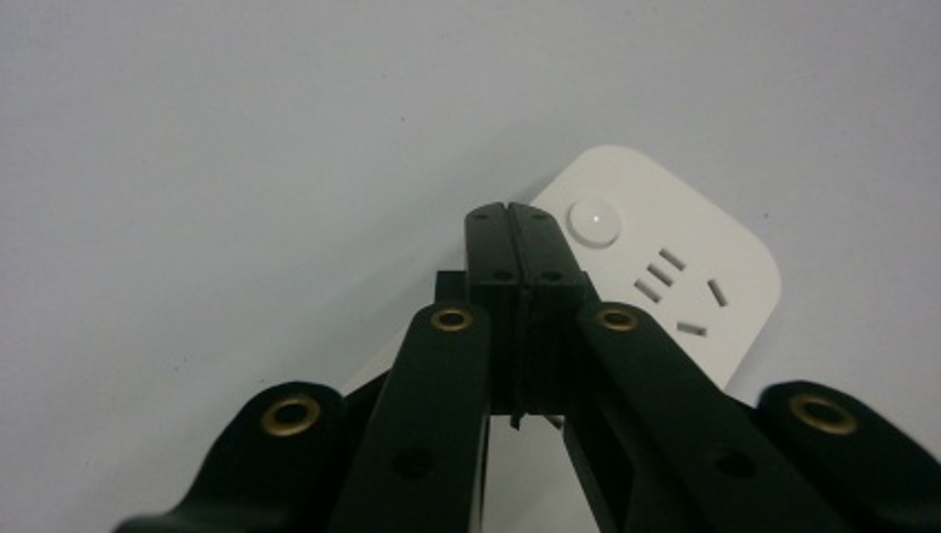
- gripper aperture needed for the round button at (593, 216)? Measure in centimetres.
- about 1.4 centimetres
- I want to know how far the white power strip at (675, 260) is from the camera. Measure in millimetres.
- about 129 millimetres
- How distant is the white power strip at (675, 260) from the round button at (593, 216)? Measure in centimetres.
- about 2.5 centimetres
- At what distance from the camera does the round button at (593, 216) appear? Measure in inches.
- about 5.1 inches
